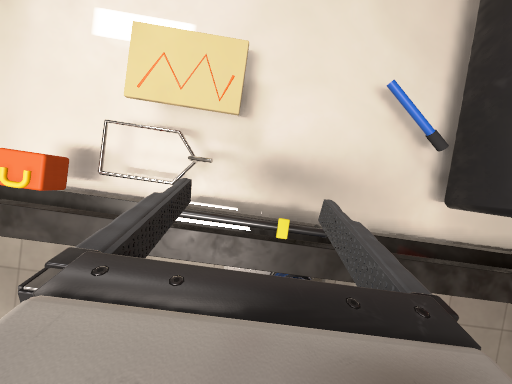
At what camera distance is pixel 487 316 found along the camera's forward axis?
1.426m

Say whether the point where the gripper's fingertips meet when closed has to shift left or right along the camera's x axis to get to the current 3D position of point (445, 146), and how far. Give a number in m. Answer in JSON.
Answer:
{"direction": "right", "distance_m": 0.372}

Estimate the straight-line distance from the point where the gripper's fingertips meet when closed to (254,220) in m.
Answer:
0.177

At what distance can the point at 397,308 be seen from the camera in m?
0.071

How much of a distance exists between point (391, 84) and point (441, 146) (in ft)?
0.517

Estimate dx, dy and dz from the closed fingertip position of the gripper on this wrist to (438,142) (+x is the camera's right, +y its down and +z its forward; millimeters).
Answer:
(359, -106, 207)

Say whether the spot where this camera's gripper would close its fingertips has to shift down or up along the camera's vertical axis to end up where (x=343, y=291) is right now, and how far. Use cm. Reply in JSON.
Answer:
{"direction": "down", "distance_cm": 2.7}

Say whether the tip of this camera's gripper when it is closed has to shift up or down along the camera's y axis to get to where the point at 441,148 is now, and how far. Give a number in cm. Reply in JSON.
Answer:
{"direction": "up", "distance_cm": 9.5}

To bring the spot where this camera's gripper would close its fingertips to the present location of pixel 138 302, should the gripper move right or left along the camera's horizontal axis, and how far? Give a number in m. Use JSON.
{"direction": "left", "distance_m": 0.033}

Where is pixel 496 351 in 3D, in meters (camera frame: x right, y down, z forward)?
(1.643, 1.090, 1.438)

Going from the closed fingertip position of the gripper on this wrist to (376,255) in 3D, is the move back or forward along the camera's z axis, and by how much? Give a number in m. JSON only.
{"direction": "back", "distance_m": 0.087}

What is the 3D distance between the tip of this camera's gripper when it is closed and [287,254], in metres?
0.229

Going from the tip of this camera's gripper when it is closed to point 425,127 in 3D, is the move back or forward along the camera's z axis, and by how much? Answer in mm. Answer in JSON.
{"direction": "forward", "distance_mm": 207}

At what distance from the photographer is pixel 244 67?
401 mm

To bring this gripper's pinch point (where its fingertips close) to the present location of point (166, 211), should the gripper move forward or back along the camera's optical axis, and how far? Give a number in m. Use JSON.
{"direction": "back", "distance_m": 0.061}

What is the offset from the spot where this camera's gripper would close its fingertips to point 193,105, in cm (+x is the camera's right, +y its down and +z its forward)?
(-12.0, -17.3, 19.3)

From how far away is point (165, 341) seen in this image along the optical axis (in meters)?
0.049

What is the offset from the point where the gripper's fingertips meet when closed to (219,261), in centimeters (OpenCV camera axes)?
(-7.0, 12.2, 18.8)
